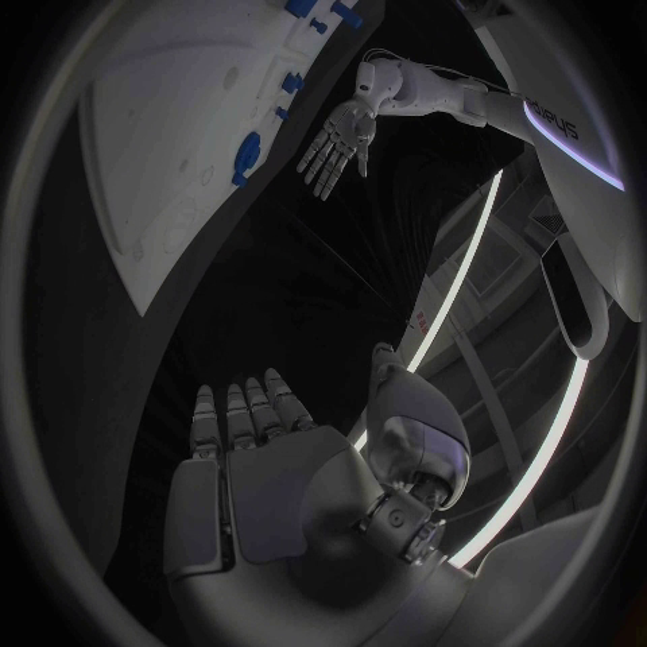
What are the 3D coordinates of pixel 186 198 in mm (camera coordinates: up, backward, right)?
(107, -148, -142)

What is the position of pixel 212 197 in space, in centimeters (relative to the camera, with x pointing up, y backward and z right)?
(14.7, -21.6, -15.7)

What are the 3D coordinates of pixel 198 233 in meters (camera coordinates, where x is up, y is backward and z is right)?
(0.118, -0.248, -0.199)

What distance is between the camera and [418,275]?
1340 mm

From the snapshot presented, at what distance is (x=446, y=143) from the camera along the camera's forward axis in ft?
2.63

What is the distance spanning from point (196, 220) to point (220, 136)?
0.347ft

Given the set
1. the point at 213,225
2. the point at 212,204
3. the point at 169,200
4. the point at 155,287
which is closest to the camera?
the point at 169,200

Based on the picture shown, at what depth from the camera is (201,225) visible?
237 millimetres

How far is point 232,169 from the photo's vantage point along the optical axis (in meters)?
0.23

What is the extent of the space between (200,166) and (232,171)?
0.386 ft

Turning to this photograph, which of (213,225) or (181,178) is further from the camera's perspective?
(213,225)

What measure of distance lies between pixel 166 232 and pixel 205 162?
0.07m

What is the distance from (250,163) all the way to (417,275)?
141.4 centimetres

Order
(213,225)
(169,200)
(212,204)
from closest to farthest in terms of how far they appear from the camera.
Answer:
(169,200), (212,204), (213,225)

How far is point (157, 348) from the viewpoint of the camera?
0.26 metres

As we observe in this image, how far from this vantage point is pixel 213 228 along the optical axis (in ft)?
1.00

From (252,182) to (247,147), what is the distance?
7.88 inches

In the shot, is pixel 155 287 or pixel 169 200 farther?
pixel 155 287

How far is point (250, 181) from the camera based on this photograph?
1.188 ft

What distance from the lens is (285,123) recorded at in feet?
1.03

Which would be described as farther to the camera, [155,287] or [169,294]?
[169,294]

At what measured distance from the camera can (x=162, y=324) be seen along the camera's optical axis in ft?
0.81

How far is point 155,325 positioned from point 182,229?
0.13 m
